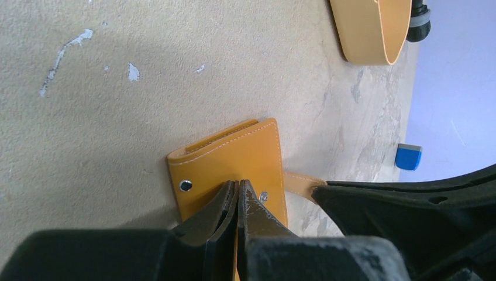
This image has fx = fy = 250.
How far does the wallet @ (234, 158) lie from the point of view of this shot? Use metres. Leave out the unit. 0.153
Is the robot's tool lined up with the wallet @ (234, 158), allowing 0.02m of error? yes
